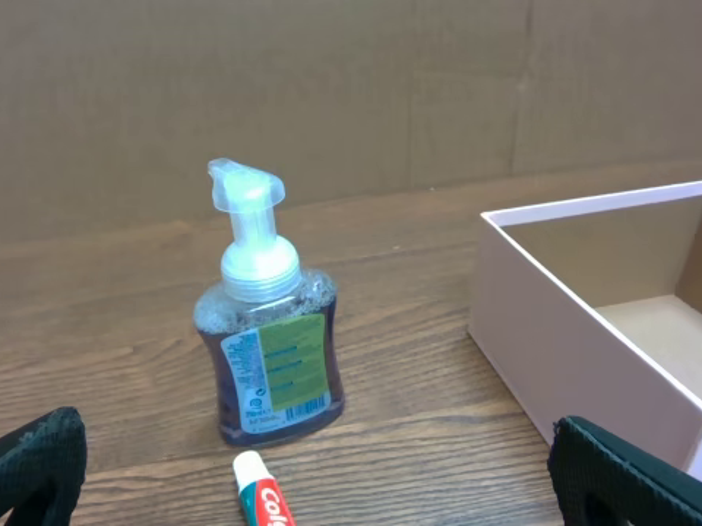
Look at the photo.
> Relative to the toothpaste tube seen at (262,500), how far back does the point at (524,459) sit? [mm]
42 millimeters
> is the soap pump bottle seen at (269,344) behind the brown cardboard wall seen at (291,88) depth-wise
Reply YES or NO.
NO
> Say the depth of the point at (442,503). [mm]
260 millimeters
> Does the point at (249,466) lie beyond 200 millimeters of the camera? Reply YES or NO.
YES
> Give me the direct distance from the toothpaste tube seen at (262,500) to the point at (442,503). [mm]
98 millimeters
